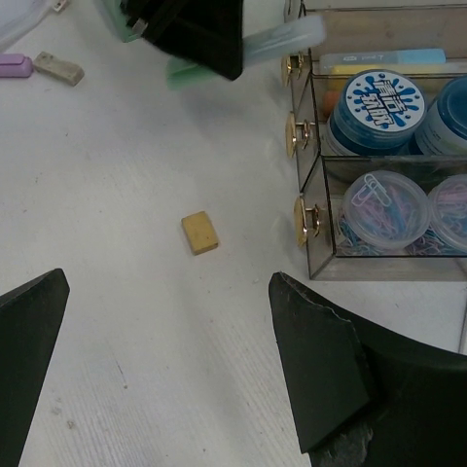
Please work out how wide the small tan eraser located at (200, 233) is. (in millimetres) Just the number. 24
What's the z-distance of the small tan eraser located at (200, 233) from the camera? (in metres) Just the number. 0.321
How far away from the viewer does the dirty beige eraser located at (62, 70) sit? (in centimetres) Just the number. 40.2
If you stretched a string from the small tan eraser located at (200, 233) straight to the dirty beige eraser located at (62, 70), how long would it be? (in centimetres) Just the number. 24.0
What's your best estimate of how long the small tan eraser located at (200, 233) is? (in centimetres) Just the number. 3.4
